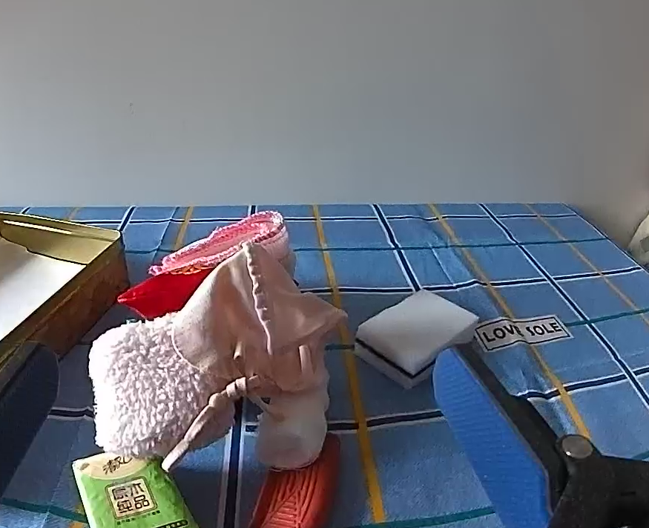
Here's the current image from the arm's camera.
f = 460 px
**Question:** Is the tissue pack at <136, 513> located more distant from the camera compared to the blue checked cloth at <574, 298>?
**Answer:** No

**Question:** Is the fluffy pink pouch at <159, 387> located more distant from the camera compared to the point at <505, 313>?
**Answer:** No

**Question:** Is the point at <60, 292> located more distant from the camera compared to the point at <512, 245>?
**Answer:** No

